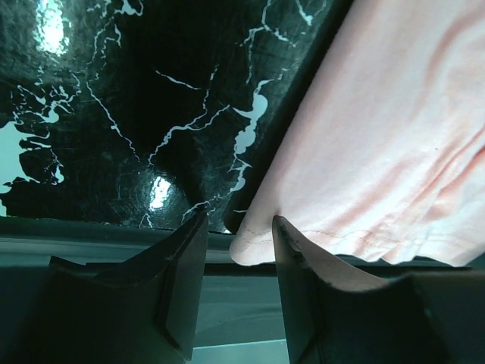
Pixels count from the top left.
The pink cloth at 376,174 lies roughly 0.075 m from the fingertips.
